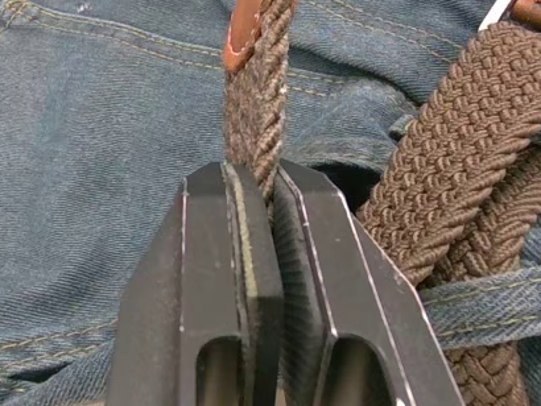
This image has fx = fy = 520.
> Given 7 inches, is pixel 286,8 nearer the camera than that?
Yes.
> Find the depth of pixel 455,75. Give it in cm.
14.9
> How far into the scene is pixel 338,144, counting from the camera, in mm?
156
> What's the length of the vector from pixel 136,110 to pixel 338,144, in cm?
8.4
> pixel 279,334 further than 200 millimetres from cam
No.
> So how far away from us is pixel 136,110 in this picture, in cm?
19.6
